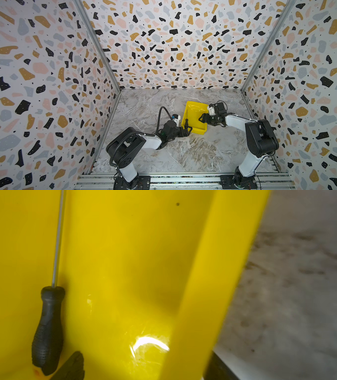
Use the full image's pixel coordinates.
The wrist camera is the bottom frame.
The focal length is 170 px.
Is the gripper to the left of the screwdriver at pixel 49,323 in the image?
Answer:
no
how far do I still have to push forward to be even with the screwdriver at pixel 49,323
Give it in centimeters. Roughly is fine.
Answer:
5
